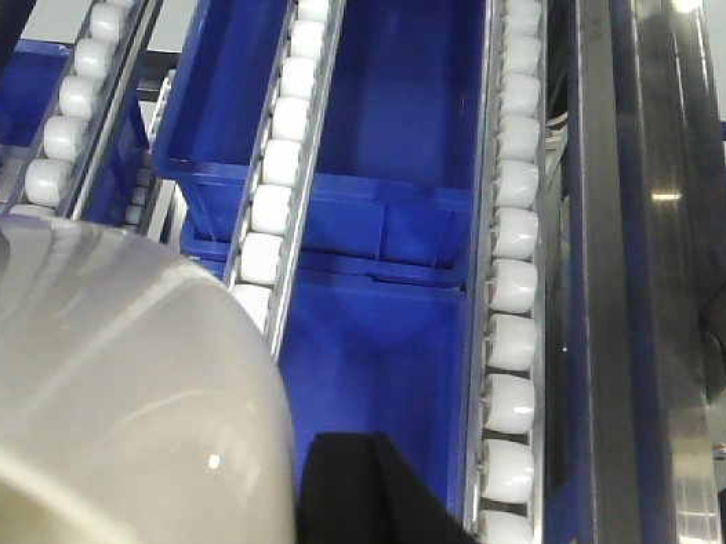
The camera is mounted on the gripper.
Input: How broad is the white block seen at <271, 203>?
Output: 2.2 cm
